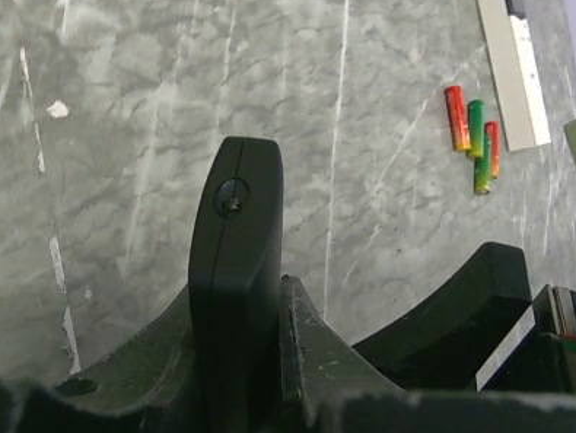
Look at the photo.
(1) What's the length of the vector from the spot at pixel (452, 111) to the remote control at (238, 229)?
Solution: 322 mm
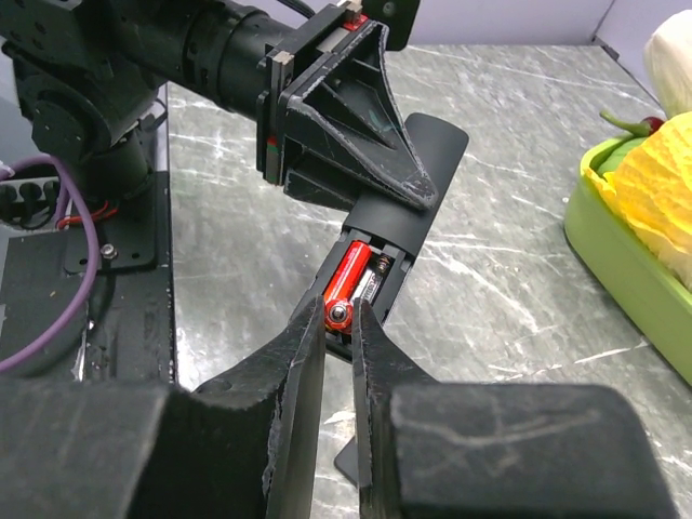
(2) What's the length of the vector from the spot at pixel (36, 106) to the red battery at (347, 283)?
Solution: 264 mm
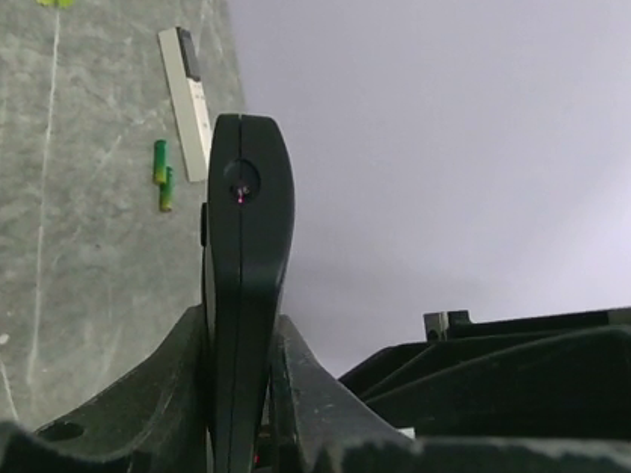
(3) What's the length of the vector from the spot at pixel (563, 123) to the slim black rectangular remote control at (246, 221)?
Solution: 760 mm
